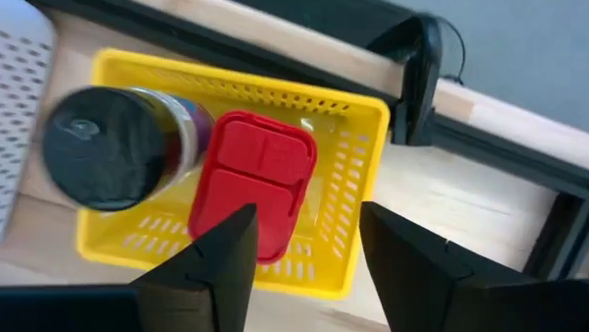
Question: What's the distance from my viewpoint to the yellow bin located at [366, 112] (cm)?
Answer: 17.7 cm

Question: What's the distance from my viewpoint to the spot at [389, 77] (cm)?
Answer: 21.9 cm

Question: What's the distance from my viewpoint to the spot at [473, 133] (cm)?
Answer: 21.0 cm

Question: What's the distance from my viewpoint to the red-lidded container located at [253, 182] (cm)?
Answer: 14.1 cm

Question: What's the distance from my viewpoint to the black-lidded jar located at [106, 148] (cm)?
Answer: 10.4 cm

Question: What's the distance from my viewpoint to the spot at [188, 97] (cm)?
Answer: 20.6 cm

